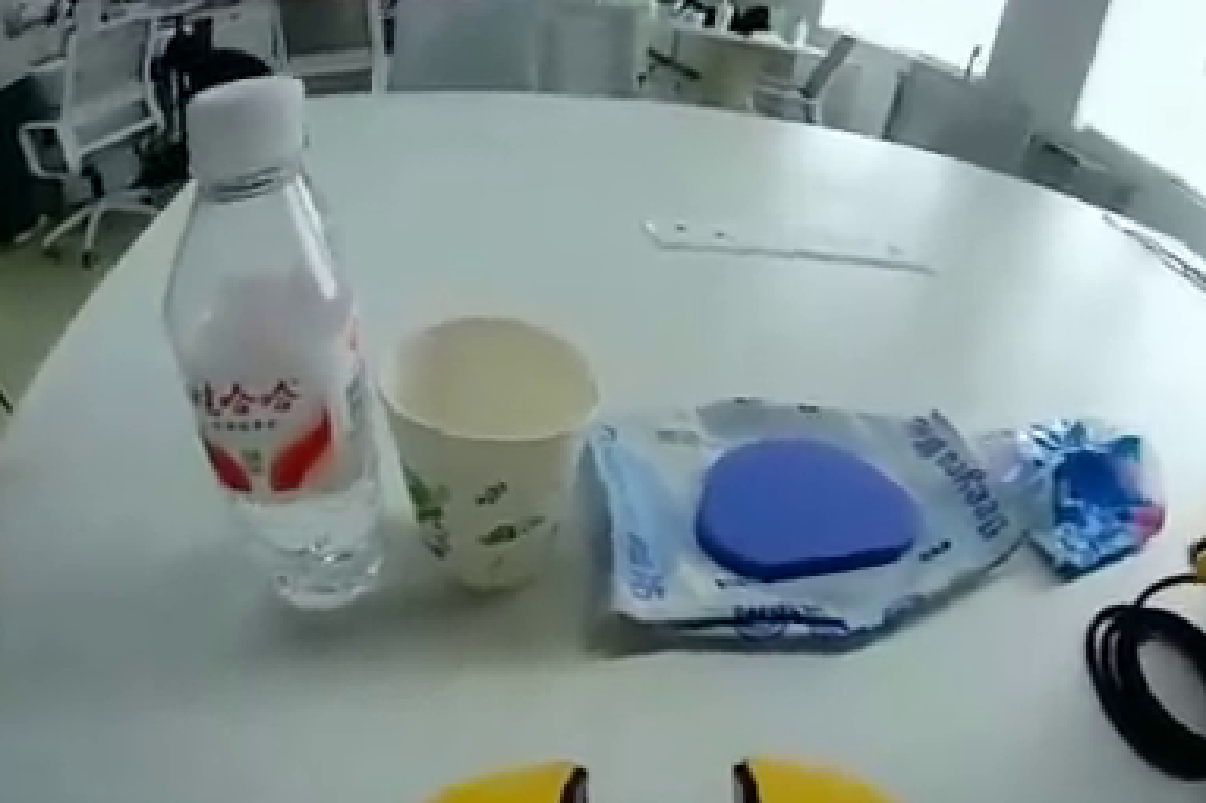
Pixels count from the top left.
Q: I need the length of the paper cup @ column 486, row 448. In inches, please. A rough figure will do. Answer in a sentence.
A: It's 4 inches long.
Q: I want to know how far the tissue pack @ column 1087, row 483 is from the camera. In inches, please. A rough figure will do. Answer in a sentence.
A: The camera is 14 inches from the tissue pack @ column 1087, row 483.
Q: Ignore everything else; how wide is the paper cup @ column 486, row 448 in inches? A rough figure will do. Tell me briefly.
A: About 2 inches.
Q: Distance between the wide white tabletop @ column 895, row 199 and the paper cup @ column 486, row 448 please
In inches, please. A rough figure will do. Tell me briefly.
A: Roughly 30 inches in a straight line.
